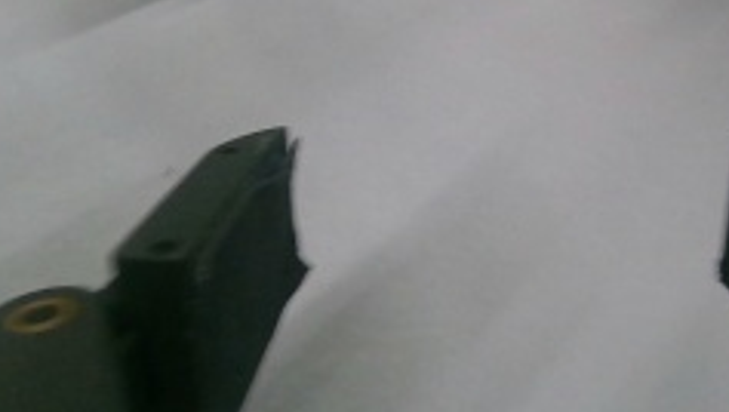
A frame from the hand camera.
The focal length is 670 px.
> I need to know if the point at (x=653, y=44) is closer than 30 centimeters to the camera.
Yes
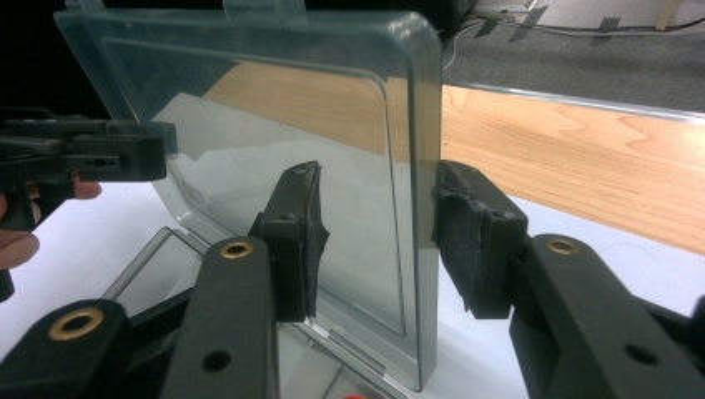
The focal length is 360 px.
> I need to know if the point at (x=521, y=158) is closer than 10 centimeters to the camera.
No
